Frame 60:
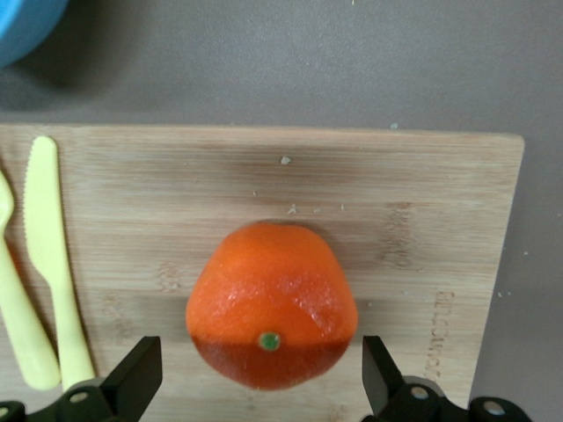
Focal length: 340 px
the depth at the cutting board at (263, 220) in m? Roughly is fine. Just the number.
0.18

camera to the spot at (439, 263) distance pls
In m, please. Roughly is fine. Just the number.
0.18

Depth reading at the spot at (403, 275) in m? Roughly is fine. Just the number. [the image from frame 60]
0.18

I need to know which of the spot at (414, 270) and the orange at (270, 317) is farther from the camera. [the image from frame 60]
spot at (414, 270)

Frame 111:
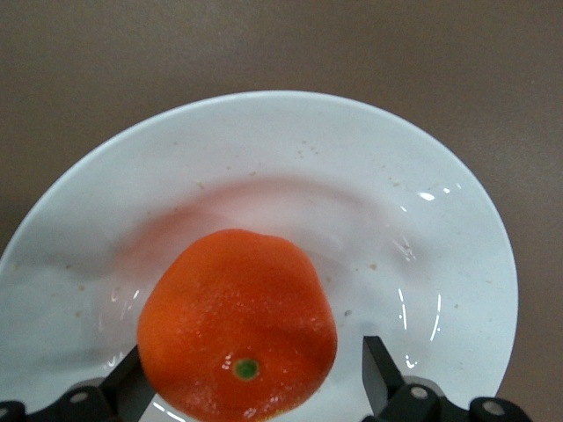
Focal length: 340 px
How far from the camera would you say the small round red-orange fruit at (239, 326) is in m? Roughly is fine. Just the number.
0.11

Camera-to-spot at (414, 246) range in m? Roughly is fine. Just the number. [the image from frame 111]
0.16

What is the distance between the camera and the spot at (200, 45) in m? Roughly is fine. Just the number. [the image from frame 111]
0.14

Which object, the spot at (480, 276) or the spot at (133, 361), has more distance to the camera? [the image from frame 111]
spot at (480, 276)

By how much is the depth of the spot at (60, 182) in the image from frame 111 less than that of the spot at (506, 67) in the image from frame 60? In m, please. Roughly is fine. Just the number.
0.04

